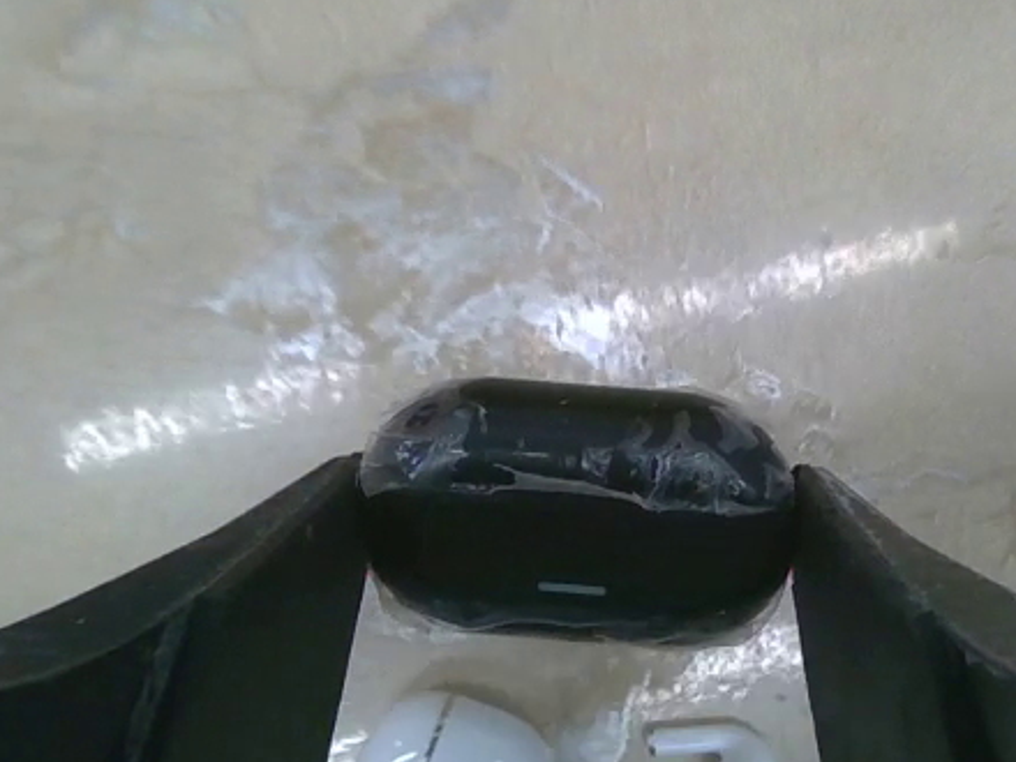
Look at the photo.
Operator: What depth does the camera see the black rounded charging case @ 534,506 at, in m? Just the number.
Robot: 0.127
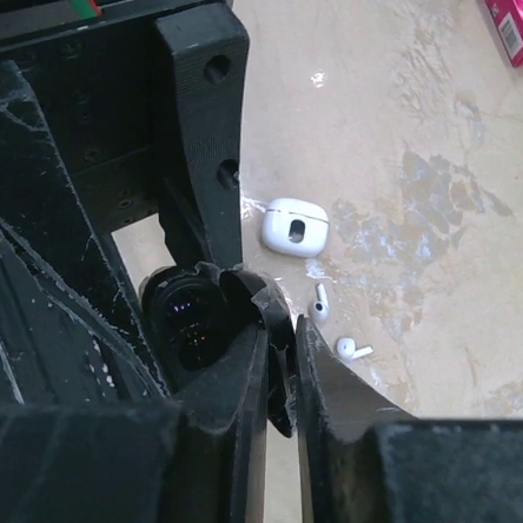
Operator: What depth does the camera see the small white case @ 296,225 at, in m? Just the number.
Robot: 0.368
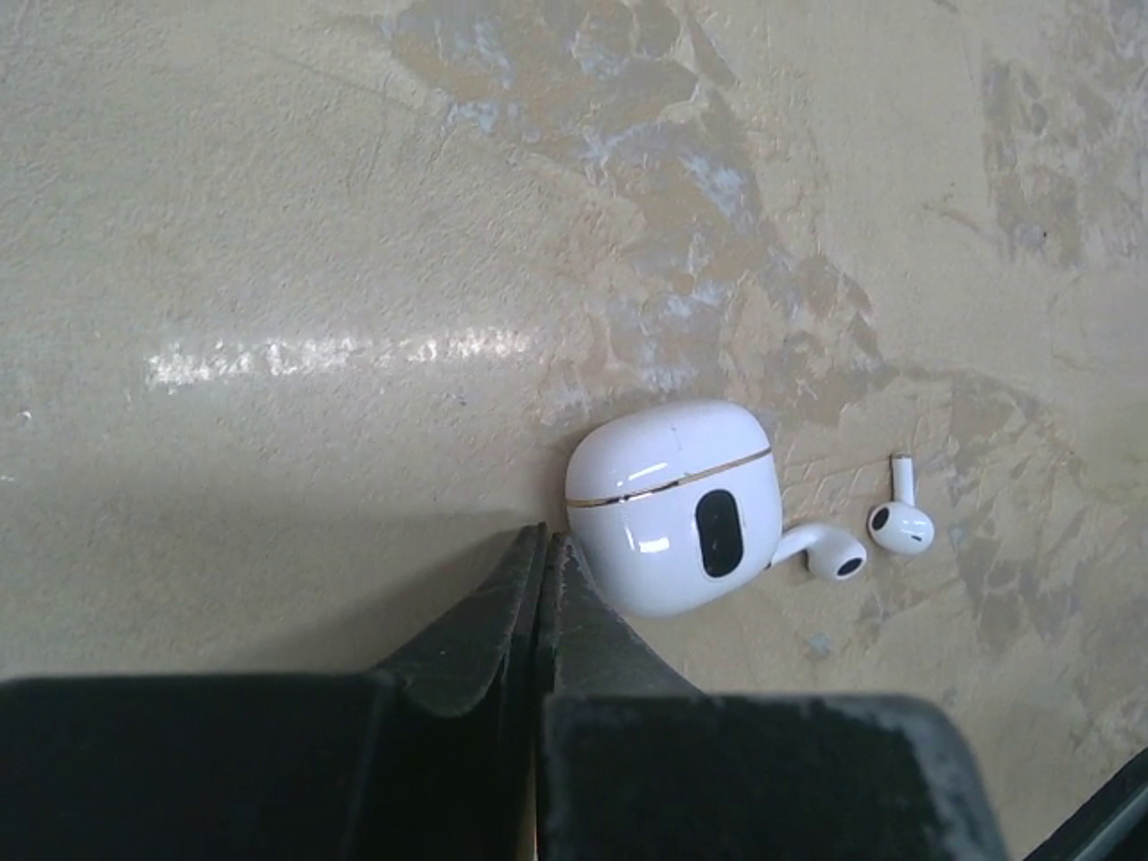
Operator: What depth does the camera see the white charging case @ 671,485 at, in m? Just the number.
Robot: 0.144
